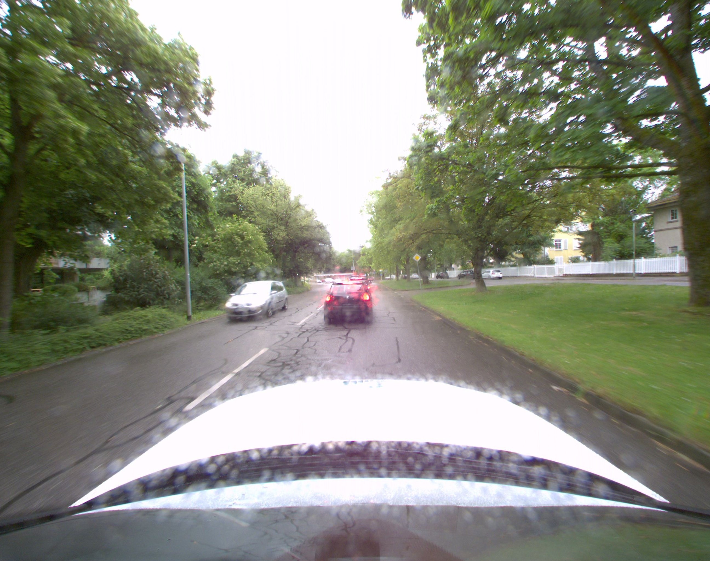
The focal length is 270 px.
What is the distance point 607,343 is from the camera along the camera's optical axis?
195 inches

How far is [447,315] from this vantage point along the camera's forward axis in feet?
32.5

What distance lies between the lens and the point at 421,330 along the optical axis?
8.02m

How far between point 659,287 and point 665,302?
5.58 metres

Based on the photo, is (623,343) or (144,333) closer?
(623,343)

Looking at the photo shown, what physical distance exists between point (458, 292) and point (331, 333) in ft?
45.5

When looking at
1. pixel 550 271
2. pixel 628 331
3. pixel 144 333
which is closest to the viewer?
pixel 628 331

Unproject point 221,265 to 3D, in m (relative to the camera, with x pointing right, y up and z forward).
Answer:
(-8.65, 0.85, 16.56)

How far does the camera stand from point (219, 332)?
8.43 metres

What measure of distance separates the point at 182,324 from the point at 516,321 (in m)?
11.8

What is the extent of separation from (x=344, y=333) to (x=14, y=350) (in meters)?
6.99

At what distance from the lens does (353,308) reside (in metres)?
8.88

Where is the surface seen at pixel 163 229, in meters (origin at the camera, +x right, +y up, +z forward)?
(-6.79, 1.68, 9.18)

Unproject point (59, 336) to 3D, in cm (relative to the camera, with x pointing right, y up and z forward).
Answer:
(-722, -137, 637)

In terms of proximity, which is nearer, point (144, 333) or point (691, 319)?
point (691, 319)

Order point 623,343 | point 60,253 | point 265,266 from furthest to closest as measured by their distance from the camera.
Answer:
point 265,266 → point 60,253 → point 623,343

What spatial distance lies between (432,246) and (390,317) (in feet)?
64.1

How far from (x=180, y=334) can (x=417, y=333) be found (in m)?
7.58

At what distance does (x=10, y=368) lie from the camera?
17.2ft

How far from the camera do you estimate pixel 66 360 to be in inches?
241

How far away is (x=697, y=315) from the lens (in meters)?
6.00

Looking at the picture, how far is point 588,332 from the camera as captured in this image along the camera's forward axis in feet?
19.2

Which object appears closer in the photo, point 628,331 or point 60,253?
point 628,331
